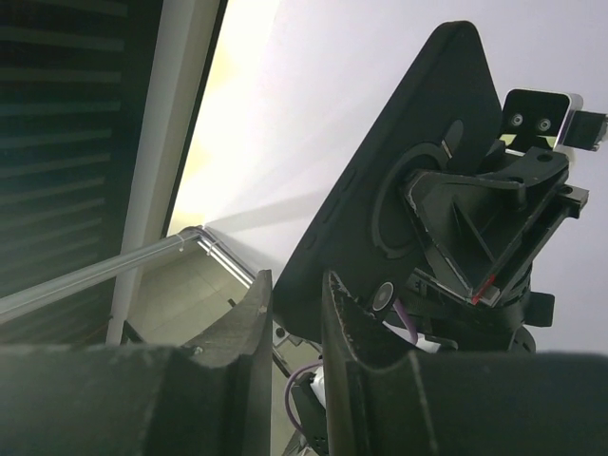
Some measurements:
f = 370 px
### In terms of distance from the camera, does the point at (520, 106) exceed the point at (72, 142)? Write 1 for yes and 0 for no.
0

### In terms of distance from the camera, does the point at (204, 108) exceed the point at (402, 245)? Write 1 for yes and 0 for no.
1

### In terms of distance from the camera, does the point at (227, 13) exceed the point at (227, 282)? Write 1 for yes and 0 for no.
0

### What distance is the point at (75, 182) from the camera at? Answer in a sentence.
The estimated depth of the point at (75, 182) from the camera is 1.88 meters.

